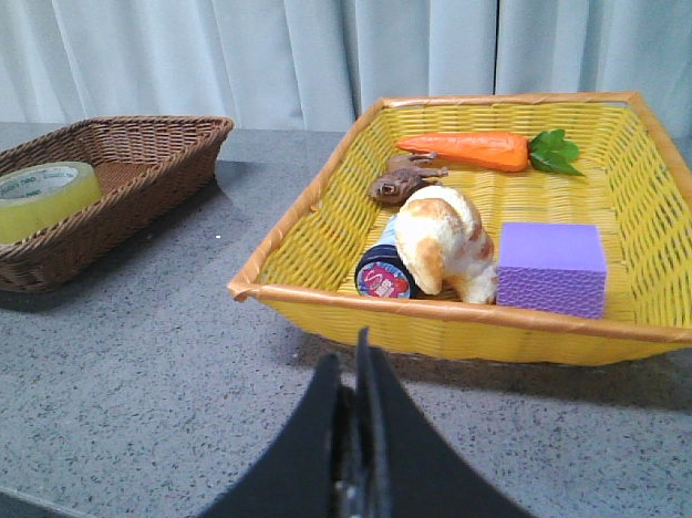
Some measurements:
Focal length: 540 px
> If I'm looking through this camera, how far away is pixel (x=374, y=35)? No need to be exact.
72 centimeters
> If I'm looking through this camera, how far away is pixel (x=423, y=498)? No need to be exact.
7 centimeters
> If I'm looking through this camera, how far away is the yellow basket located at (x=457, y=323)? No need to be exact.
31 centimeters
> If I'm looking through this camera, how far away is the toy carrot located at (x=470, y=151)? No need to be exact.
57 centimeters
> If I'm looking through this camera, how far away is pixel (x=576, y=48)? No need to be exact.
66 centimeters
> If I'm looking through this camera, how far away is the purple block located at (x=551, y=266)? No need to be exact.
32 centimeters
